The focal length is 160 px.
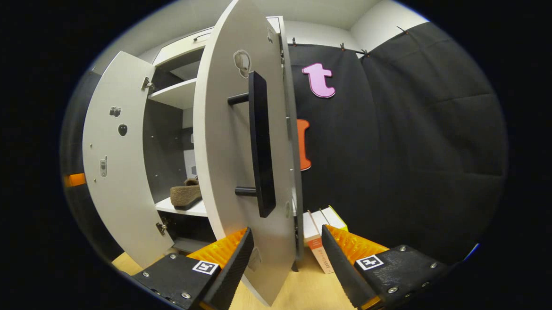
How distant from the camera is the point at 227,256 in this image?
9.0 cm

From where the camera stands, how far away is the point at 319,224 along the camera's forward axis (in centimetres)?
44.2

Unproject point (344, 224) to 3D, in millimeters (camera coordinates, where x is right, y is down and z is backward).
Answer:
(214, 248, -394)

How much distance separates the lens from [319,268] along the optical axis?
17.49 inches

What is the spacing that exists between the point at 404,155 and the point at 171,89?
4.200 feet

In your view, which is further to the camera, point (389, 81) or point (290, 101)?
point (389, 81)

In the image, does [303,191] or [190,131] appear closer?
[190,131]

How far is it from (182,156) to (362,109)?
1.18m

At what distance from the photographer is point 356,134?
907 mm

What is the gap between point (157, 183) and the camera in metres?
0.47

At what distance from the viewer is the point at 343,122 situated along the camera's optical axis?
91.1cm

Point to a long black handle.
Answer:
[261, 144]

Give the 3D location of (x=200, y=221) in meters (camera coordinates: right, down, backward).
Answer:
(-0.389, 0.383, -0.636)

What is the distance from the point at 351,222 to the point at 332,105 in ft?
3.14

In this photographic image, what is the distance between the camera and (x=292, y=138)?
1.228 feet

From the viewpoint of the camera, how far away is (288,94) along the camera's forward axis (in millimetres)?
367

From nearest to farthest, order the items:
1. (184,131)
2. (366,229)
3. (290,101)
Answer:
1. (290,101)
2. (184,131)
3. (366,229)

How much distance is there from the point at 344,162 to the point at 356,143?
0.17 m
